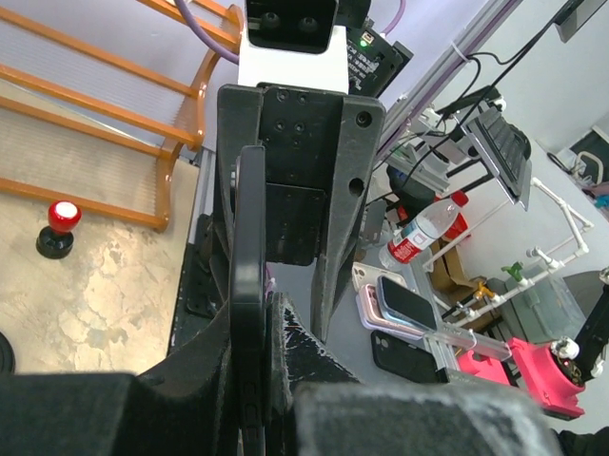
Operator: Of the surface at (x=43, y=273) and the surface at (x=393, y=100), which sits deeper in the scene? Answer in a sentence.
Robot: That would be the surface at (x=393, y=100).
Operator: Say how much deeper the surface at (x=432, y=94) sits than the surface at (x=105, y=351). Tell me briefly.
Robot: Estimated 29.7 centimeters.
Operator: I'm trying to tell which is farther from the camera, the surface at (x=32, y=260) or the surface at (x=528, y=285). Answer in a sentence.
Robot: The surface at (x=528, y=285) sits farther back.
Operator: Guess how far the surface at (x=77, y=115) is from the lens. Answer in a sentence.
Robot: The camera is 66.7 centimeters from the surface at (x=77, y=115).
